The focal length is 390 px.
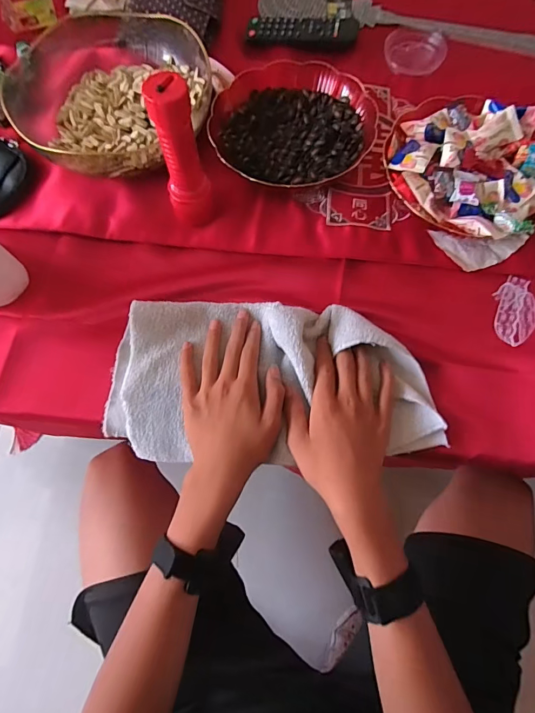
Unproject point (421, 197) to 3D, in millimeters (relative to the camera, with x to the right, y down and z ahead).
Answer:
(167, -172, 425)

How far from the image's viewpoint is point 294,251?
0.46 m

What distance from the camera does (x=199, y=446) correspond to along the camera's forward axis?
0.38 metres

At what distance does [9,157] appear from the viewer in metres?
0.49

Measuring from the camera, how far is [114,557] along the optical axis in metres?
0.52

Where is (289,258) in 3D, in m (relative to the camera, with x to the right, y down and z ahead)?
(0.026, -0.115, 0.459)

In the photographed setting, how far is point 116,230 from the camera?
1.567 ft

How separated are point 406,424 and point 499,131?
351 millimetres

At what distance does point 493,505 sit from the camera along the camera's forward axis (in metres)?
0.49

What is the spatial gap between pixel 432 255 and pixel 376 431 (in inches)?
8.75

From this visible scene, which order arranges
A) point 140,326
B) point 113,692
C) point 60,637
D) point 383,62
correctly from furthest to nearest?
1. point 60,637
2. point 383,62
3. point 140,326
4. point 113,692

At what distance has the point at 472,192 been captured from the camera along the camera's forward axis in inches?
16.23

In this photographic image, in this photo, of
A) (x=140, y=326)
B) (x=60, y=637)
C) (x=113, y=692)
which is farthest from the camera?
(x=60, y=637)

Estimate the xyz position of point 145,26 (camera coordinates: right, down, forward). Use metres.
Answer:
(-0.163, -0.440, 0.524)

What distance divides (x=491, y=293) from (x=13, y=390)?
0.54 m

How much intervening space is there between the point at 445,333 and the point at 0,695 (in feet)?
3.17

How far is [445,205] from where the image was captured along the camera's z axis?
429mm

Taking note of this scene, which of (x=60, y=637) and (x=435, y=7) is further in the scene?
(x=60, y=637)

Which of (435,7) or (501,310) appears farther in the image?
(435,7)

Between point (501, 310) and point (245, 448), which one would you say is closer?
point (245, 448)

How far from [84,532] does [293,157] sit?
1.824 ft

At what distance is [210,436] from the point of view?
373mm

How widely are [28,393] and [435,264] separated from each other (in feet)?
1.55
